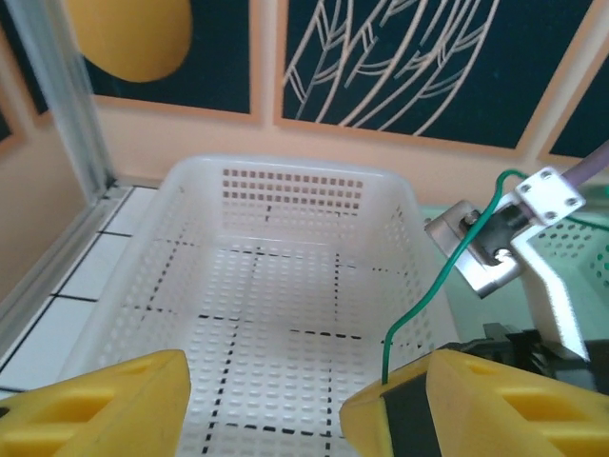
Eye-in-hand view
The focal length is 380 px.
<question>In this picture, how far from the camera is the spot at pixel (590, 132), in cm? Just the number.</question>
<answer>46.0</answer>
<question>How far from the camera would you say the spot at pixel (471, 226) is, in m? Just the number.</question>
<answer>0.162</answer>
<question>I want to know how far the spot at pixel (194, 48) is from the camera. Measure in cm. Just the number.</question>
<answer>44.7</answer>
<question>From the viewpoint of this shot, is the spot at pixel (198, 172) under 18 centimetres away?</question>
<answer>No</answer>
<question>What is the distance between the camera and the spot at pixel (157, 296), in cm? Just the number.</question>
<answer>35.3</answer>
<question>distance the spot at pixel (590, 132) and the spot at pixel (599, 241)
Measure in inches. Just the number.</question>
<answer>5.3</answer>
